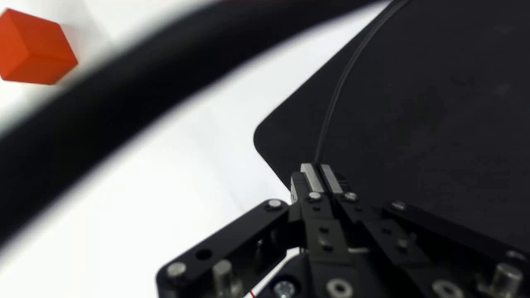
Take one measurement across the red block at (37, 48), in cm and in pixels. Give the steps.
Actual size ≈ 7.0 cm
Endpoints: (34, 83), (40, 18)
Size in the image = √((40 - 34)² + (83 - 18)²) = 65 px
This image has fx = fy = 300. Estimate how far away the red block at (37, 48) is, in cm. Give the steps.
Distance = focal length × actual size / size in the image = 300 × 7.0 / 65 = 32.3 cm
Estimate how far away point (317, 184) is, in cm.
14.8
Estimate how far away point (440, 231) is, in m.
0.11
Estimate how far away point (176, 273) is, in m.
0.09
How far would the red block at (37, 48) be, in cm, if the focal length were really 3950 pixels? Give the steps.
Distance = focal length × actual size / size in the image = 3950 × 7.0 / 65 = 425.4 cm
